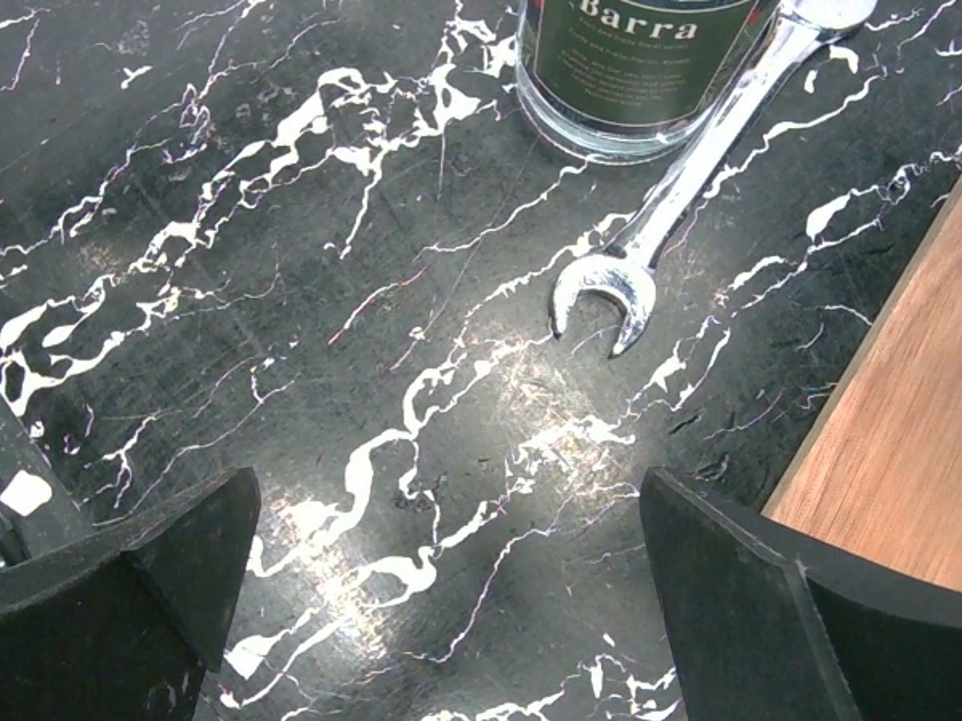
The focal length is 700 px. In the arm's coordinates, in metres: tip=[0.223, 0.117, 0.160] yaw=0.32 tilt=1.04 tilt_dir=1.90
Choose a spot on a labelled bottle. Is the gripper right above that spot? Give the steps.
Labelled bottle: pixel (627, 63)
Going straight down, the gripper lands at: (454, 493)
Gap right in the picture ~ 0.061 m
Gap up in the picture ~ 0.142 m
Picture right, in the arm's axes = (cos(yaw), sin(yaw)) = (cos(0.32), sin(0.32)) = (0.949, 0.315)
Picture up, in the arm's axes = (-sin(yaw), cos(yaw)) = (-0.315, 0.949)
Move = gap right * picture right + gap up * picture up = 0.061 * (0.949, 0.315) + 0.142 * (-0.315, 0.949) = (0.013, 0.154) m
Goal = tip + move = (0.223, 0.117) + (0.013, 0.154) = (0.236, 0.271) m
Distance to move = sqrt(0.013**2 + 0.154**2) = 0.155 m
Lined up (within 0.02 m)? 0.155 >= 0.02, so no
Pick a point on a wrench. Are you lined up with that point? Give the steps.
Wrench: pixel (613, 271)
Going straight down, the gripper lands at: (454, 493)
Gap right in the picture ~ 0.070 m
Gap up in the picture ~ 0.095 m
Picture right, in the arm's axes = (cos(yaw), sin(yaw)) = (cos(0.32), sin(0.32)) = (0.949, 0.315)
Picture up, in the arm's axes = (-sin(yaw), cos(yaw)) = (-0.315, 0.949)
Move = gap right * picture right + gap up * picture up = 0.070 * (0.949, 0.315) + 0.095 * (-0.315, 0.949) = (0.037, 0.112) m
Goal = tip + move = (0.223, 0.117) + (0.037, 0.112) = (0.260, 0.229) m
Distance to move = sqrt(0.037**2 + 0.112**2) = 0.118 m
Lined up (within 0.02 m)? 0.118 >= 0.02, so no
